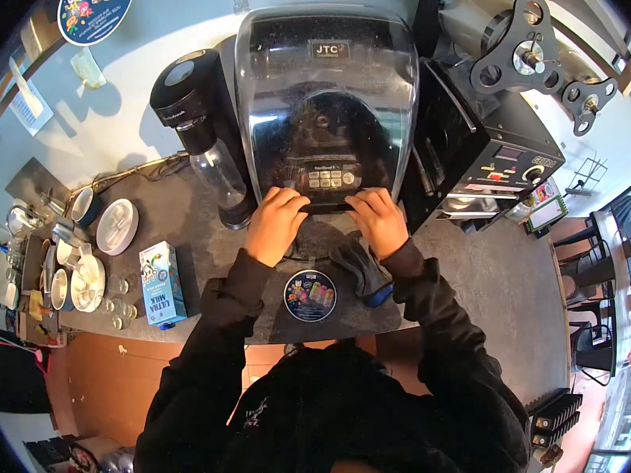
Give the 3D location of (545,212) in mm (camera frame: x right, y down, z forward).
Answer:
(756, -92, 524)

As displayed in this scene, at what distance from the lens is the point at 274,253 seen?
0.34 m

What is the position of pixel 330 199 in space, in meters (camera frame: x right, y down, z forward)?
(0.025, -0.064, 0.410)

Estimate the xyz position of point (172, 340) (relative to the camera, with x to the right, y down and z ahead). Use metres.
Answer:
(-0.375, 0.266, 0.508)

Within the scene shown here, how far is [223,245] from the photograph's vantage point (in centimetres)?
59.3

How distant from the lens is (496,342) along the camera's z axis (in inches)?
18.47

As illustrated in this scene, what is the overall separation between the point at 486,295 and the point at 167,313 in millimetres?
816

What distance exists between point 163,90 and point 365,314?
586 mm

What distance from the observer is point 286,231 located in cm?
34.0

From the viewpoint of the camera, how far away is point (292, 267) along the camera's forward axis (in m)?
0.57

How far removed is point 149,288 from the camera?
481 millimetres

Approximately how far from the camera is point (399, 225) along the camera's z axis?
34.9 centimetres

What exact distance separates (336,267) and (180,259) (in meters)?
0.41

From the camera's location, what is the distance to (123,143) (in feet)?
1.91

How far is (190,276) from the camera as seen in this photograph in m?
0.56

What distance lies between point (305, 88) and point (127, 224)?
2.120 ft
